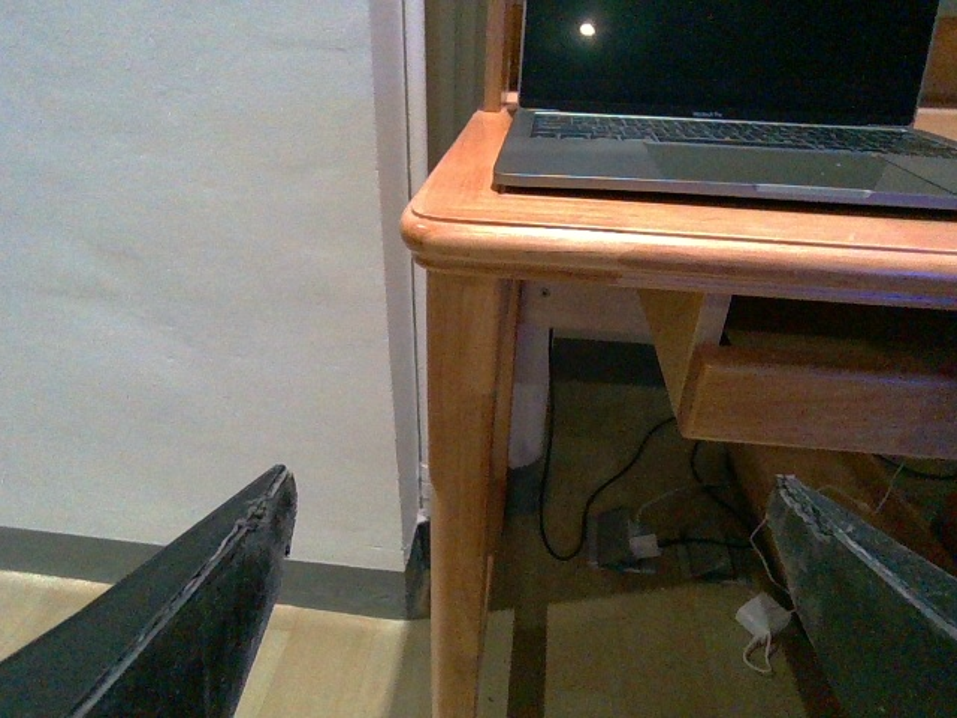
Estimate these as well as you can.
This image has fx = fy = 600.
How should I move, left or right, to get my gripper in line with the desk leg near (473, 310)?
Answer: left
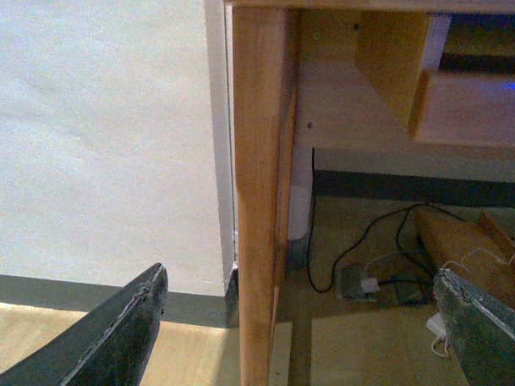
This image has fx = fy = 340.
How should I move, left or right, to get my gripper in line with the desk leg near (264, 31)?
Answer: left
